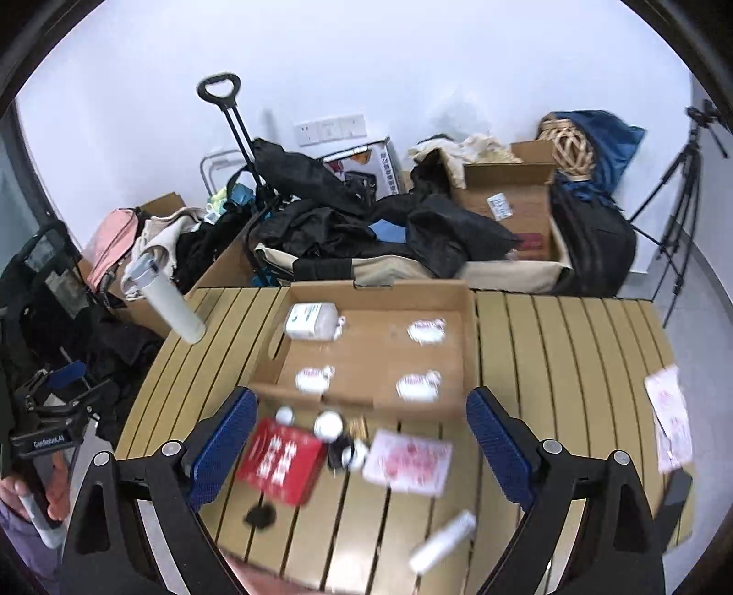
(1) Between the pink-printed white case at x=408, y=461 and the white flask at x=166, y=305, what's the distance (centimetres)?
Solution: Looks like 51.3 cm.
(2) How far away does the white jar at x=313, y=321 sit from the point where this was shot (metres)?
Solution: Somewhere near 0.464 m.
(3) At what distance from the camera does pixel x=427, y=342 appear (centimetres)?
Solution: Around 44.8 cm.
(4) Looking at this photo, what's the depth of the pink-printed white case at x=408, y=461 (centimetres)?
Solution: About 31.8 cm from the camera.
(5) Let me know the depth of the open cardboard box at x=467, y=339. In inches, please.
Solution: It's roughly 14.6 in from the lens.
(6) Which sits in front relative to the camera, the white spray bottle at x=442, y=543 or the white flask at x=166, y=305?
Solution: The white spray bottle is nearer.
